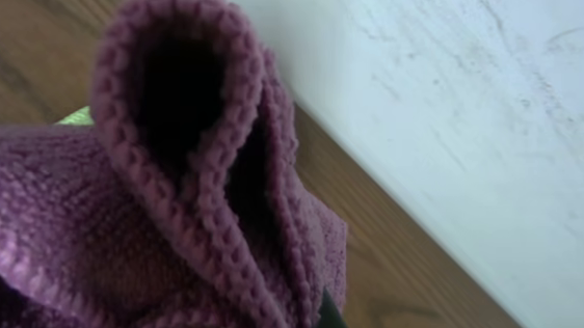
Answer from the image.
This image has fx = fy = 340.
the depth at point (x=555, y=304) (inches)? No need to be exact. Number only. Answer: 17
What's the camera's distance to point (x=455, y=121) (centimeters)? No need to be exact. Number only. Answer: 28
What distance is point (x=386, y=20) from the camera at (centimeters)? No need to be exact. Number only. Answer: 24
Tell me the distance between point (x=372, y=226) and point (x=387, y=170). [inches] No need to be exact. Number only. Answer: 2
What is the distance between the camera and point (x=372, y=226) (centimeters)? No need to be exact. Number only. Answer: 32
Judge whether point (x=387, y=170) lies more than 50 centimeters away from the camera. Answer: nope
